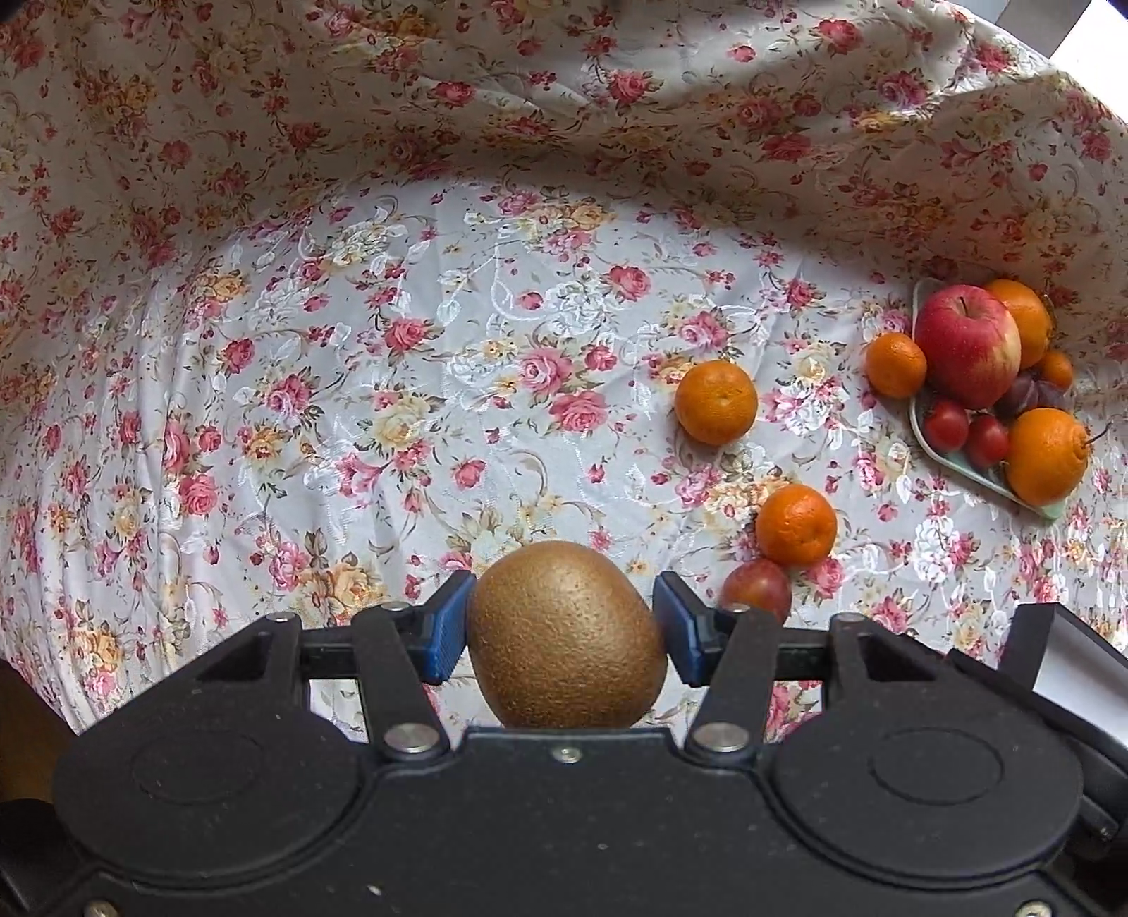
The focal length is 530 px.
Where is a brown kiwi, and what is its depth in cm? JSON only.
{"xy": [566, 635], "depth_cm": 11.2}
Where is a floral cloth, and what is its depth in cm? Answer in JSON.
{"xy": [424, 339], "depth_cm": 28.5}
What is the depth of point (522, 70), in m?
0.261
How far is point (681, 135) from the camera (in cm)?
28.8
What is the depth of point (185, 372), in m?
0.255
